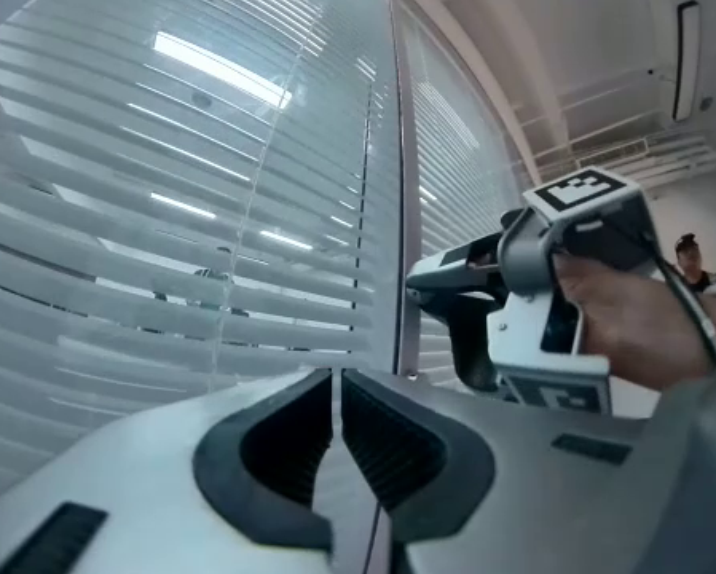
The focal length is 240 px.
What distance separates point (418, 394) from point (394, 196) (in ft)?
0.765

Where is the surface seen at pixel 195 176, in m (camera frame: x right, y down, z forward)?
(-0.114, -0.075, 0.135)

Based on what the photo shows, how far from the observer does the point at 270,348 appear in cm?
17.3

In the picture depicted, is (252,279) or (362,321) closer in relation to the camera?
(252,279)

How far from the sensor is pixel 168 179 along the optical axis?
12.2 cm

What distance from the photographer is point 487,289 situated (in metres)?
0.165

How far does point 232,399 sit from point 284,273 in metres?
0.122

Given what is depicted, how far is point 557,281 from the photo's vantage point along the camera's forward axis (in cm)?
11.0

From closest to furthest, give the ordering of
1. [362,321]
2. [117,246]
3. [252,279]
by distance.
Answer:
[117,246] < [252,279] < [362,321]

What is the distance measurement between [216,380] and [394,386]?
0.400ft

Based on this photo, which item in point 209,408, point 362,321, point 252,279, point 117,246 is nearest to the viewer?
point 209,408

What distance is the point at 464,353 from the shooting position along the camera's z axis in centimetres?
18.0

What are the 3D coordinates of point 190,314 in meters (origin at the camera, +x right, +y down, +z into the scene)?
(-0.106, 0.021, 0.134)

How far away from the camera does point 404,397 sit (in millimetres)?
83

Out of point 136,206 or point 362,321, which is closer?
point 136,206

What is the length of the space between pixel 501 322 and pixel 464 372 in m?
0.072

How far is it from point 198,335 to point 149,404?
0.054 metres

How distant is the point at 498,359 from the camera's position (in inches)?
4.37

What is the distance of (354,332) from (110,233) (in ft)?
0.680

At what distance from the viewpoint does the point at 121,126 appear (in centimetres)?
9.4

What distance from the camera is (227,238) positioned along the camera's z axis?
0.500 feet

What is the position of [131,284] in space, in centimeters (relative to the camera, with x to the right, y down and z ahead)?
(-13.3, 0.4, 10.9)

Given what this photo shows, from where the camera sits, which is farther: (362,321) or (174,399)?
(362,321)
